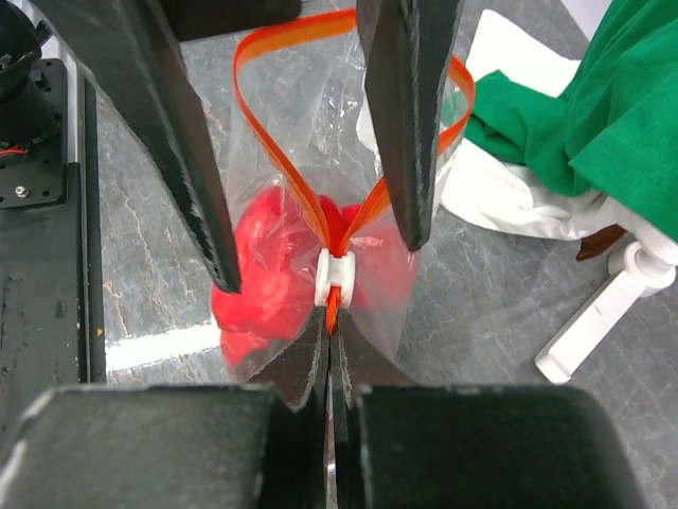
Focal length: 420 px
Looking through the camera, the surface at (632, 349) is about 42.4 centimetres away.
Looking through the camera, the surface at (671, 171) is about 16.6 centimetres away.
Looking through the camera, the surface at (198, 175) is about 9.1 centimetres away.
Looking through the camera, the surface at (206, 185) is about 9.4 centimetres away.
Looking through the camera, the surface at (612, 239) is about 36.0 centimetres away.
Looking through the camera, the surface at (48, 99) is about 45.2 centimetres away.
